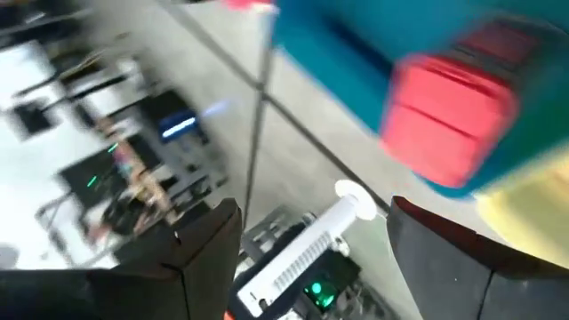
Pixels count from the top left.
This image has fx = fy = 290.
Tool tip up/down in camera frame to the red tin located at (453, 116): up
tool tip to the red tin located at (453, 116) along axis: 1.6 inches
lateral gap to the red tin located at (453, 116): right by 2.8 inches
